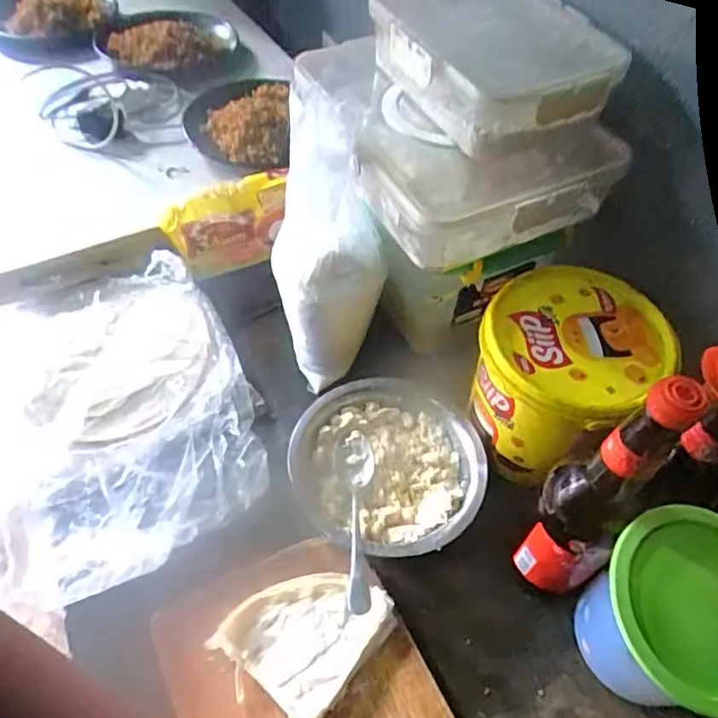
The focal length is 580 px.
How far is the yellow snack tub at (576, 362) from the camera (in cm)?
56.7
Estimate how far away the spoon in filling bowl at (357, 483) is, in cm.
52.8
